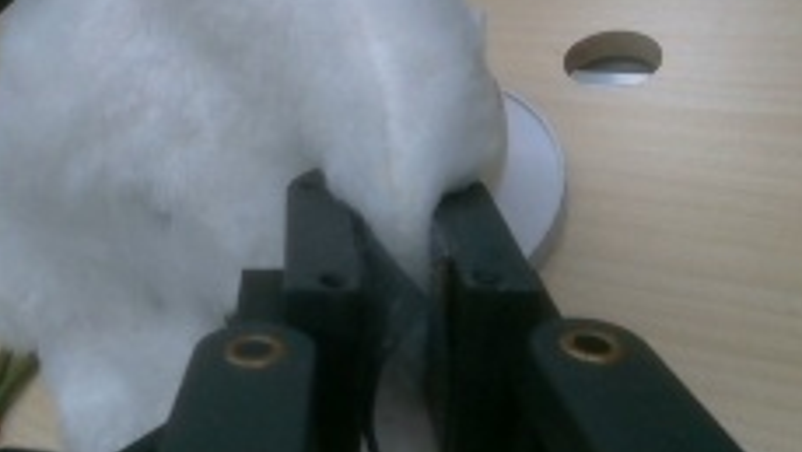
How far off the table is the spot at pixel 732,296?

0.0 cm.

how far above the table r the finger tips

19.4 cm.

